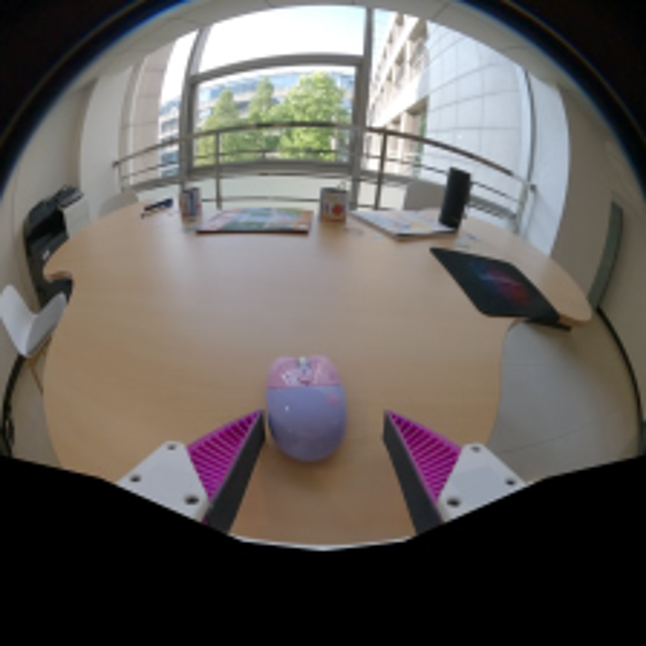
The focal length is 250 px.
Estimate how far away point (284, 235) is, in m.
0.52
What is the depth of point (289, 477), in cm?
16.2
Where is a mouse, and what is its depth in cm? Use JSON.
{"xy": [307, 396], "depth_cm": 17.7}
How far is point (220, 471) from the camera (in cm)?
8.6
